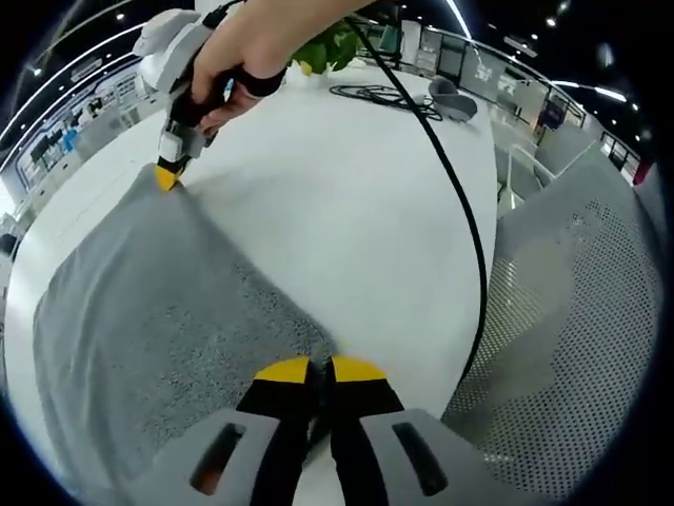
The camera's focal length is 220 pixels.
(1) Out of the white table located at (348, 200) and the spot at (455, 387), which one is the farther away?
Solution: That would be the white table located at (348, 200).
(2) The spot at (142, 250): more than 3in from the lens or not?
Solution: Yep.
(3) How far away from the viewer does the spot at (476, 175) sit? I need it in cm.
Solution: I'd say 26.8cm.
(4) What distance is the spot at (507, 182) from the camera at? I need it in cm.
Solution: I'd say 77.6cm.
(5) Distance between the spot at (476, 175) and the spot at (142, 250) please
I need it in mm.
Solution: Best guess: 425mm.
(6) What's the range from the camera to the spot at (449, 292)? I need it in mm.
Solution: About 156mm.
